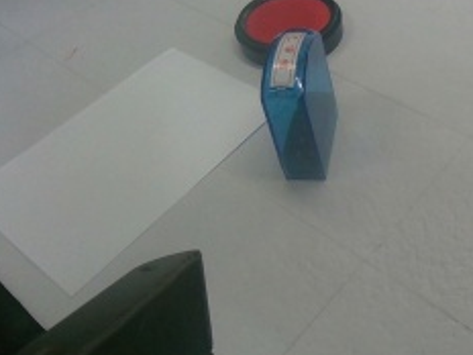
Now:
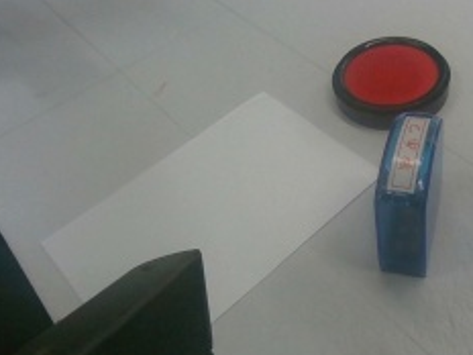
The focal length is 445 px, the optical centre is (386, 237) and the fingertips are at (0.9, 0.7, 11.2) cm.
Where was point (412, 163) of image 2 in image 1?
[289, 63]
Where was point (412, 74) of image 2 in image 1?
[307, 17]
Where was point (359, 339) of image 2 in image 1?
[270, 235]
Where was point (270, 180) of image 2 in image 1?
[182, 120]
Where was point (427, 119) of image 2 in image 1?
[304, 32]
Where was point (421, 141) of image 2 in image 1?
[297, 46]
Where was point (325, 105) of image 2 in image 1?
[231, 53]
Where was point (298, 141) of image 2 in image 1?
[207, 85]
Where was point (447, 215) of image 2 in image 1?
[344, 130]
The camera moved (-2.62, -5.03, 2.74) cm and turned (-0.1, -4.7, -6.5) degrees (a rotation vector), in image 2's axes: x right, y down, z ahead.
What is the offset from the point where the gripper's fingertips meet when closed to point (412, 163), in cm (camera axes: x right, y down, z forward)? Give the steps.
Match in image 1: (289, 63)
Lens distortion: small
Corrected for the turn = (289, 63) rotated by (0.1, 4.7, 6.5) degrees = (347, 57)
Parallax in y = 57 − 163 = -106 px
Pixels from centre = 57 − 237 = -180 px
Depth = (focal length × move down − pixels from centre × move ahead) ÷ parallax = (445 × (-5.03) − (-180) × 2.74) ÷ (-106) = (-2238.35 − (-493.2)) ÷ (-106) = -1745.15 ÷ (-106) = 16.5 cm
Right of the camera = (x − centre x) × depth ÷ focal length = (412 − 386) × 16.5 ÷ 445 = 1.0 cm
Down from the camera = (y − centre y) × depth ÷ focal length = (163 − 237) × 16.5 ÷ 445 = -2.7 cm
From the fingertips = (right, down, depth) − fingertips = (1.0, -2.7, 16.5) − (0.9, 0.7, 11.2) = (0.1, -3.4, 5.3) cm
If I closed now, would that point be between the fingertips? no
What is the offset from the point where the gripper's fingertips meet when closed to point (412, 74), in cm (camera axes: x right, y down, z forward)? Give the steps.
Match in image 1: (307, 17)
Lens distortion: small
Corrected for the turn = (307, 17) rotated by (0.1, 4.7, 6.5) degrees = (369, 13)
Parallax in y = 13 − 74 = -61 px
Pixels from centre = 13 − 237 = -224 px
Depth = (focal length × move down − pixels from centre × move ahead) ÷ parallax = (445 × (-5.03) − (-224) × 2.74) ÷ (-61) = (-2238.35 − (-613.76)) ÷ (-61) = -1624.59 ÷ (-61) = 26.6 cm
Right of the camera = (x − centre x) × depth ÷ focal length = (412 − 386) × 26.6 ÷ 445 = 1.6 cm
Down from the camera = (y − centre y) × depth ÷ focal length = (74 − 237) × 26.6 ÷ 445 = -9.7 cm
From the fingertips = (right, down, depth) − fingertips = (1.6, -9.7, 26.6) − (0.9, 0.7, 11.2) = (0.7, -10.4, 15.4) cm
If I closed now, would that point be between the fingertips? no
